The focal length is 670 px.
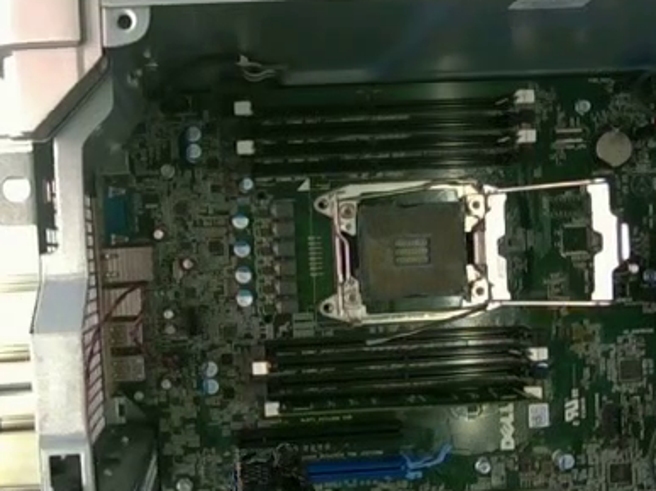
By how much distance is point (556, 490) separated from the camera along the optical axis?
38.3 cm

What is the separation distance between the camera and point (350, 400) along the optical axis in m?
0.360

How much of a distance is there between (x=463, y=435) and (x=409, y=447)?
0.031m

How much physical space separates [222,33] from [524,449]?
274 mm

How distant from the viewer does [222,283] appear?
35.4 cm

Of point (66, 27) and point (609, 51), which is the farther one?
point (609, 51)

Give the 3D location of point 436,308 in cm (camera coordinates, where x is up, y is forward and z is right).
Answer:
(-3.5, 37.1, 5.8)

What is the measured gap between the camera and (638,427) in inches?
15.40

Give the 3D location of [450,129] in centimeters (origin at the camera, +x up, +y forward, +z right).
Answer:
(6.2, 37.3, 6.4)

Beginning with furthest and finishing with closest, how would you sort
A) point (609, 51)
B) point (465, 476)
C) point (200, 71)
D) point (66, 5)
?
point (465, 476)
point (609, 51)
point (200, 71)
point (66, 5)

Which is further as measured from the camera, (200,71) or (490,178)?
(490,178)

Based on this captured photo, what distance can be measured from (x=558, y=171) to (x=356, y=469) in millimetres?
197

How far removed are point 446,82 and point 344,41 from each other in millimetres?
106

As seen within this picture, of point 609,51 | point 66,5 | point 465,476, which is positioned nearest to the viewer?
point 66,5

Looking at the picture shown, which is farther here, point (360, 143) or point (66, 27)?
point (360, 143)

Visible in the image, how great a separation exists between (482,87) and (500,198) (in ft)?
0.201

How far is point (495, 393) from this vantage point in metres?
0.365

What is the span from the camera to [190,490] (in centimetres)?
35.0

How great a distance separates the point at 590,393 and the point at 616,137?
0.141 m

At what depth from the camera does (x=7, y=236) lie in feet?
1.159

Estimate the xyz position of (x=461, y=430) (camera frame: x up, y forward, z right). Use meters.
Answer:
(-0.103, 0.374, 0.073)

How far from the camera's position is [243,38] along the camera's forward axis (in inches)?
10.28

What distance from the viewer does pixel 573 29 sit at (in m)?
0.305
